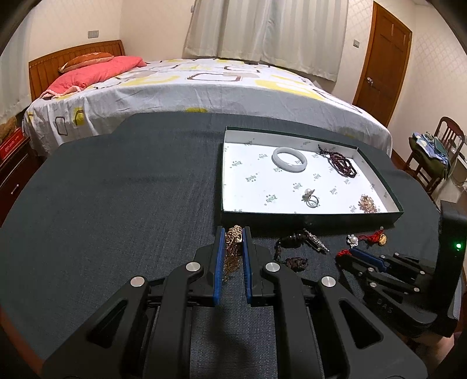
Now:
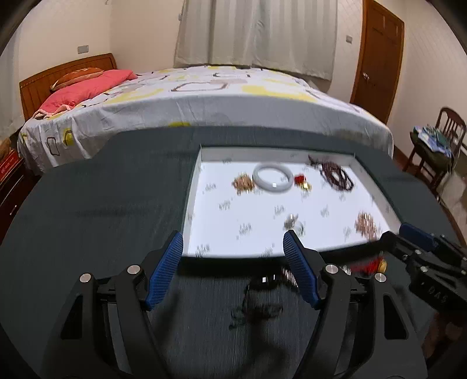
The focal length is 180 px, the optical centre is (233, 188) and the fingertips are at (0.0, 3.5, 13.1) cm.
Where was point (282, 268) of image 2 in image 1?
[304, 229]
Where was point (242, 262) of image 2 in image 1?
[276, 218]
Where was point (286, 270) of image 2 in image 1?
[308, 231]
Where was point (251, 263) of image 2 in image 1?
[283, 219]
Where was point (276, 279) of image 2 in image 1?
[301, 237]
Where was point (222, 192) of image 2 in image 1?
[247, 168]
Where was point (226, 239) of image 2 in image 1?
[256, 204]
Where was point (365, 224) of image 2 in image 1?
[367, 205]
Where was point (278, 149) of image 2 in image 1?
[293, 137]
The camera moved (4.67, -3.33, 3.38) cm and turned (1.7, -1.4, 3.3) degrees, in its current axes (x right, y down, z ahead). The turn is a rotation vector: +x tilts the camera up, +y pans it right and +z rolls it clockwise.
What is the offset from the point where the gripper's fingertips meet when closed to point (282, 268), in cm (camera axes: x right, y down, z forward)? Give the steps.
Same point in image 1: (304, 229)
Lens distortion: too large to triangulate
Depth by eye ≈ 17.5 cm
Right of the camera ≈ 5.2 cm
Down from the camera ≈ 8.6 cm
Offset = (right, down, depth) - fingertips = (5.2, 8.6, 17.5) - (0.0, 3.5, 13.1) = (5.2, 5.1, 4.4) cm
Between the fingers? no
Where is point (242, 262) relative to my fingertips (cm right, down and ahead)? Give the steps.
Same point in image 1: (276, 218)
Lens distortion: small
With the camera's turn undone = (276, 218) rotated by (-1.7, 1.4, -3.3) degrees = (283, 221)
Shift in x = 283 - 242 = 41 px
Pixels from centre = 283 - 233 = 50 px
Depth = (focal length × move right - pixels from centre × move ahead) / shift = (180 × 4.67 - 50 × 3.38) / 41 = (840.6 - 169) / 41 = 671.6 / 41 = 16.4 cm
Right of the camera ≈ 0.9 cm
Down from the camera ≈ 7.2 cm
Offset = (right, down, depth) - fingertips = (0.9, 7.2, 16.4) - (0.0, 3.5, 13.1) = (0.9, 3.7, 3.3) cm
Between the fingers? no
